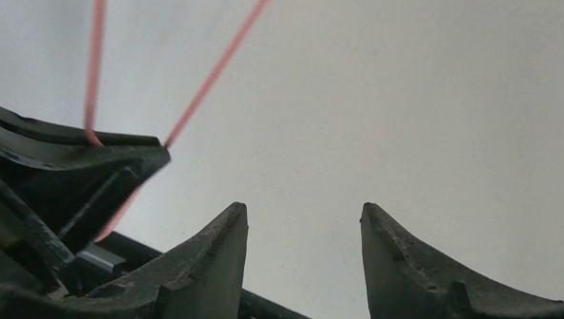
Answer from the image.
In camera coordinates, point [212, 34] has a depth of 0.417 meters.
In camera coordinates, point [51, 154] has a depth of 0.191 meters.
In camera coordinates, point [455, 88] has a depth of 0.327 meters.
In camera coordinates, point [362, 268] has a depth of 0.371 meters.
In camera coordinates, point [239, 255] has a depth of 0.131 meters.
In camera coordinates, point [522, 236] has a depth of 0.314 meters.
